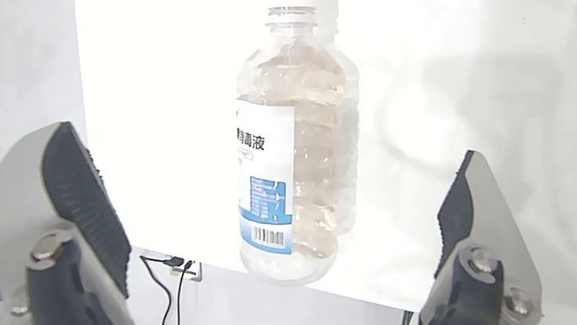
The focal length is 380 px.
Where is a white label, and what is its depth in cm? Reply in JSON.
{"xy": [265, 131], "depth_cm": 21.1}
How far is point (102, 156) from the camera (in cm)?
34.3
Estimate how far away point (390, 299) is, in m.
0.277
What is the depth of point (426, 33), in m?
0.229
